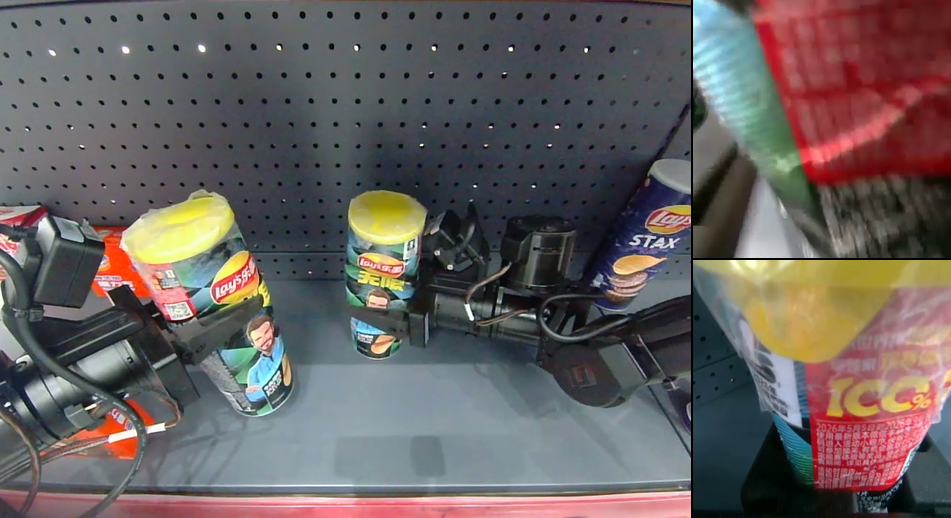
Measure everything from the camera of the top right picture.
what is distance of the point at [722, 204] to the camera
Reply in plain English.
From where the picture was taken, the point at [722, 204] is about 87 mm away.
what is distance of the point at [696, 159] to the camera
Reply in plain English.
From where the picture was taken, the point at [696, 159] is about 260 mm away.
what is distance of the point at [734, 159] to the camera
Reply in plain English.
From where the picture was taken, the point at [734, 159] is about 104 mm away.
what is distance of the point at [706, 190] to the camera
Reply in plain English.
From where the picture was taken, the point at [706, 190] is about 92 mm away.
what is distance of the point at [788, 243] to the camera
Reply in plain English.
From where the picture was taken, the point at [788, 243] is about 206 mm away.
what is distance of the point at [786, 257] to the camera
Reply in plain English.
From where the picture was taken, the point at [786, 257] is about 200 mm away.
